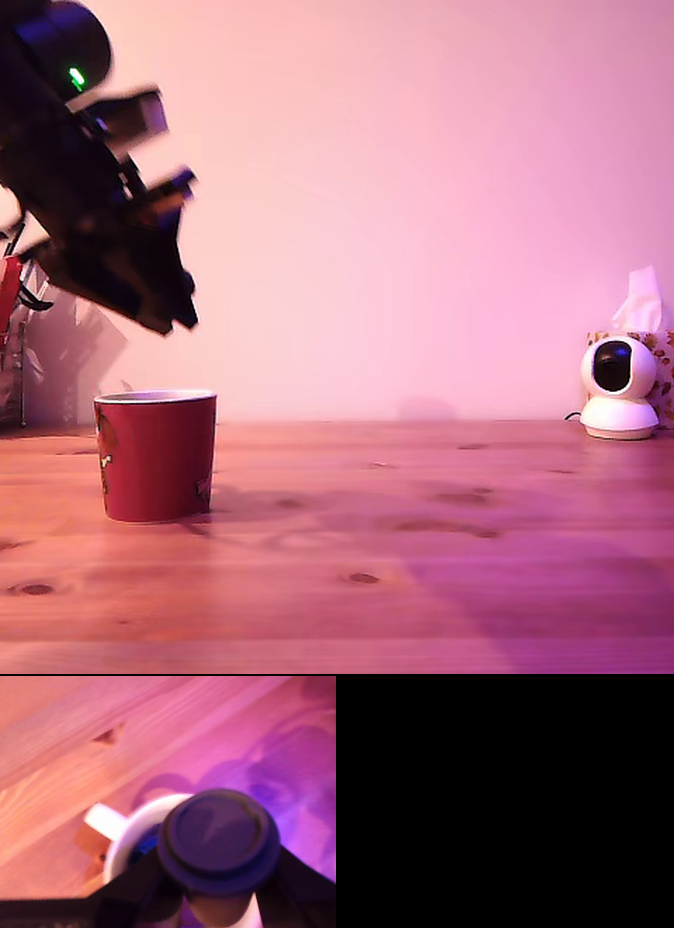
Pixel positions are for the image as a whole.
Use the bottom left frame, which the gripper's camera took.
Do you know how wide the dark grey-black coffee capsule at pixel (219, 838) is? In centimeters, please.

3.1 centimeters

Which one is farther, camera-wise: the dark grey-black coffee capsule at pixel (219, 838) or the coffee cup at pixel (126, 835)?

The coffee cup

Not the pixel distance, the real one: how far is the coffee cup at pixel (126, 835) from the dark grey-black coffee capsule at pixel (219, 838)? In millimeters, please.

98 millimeters

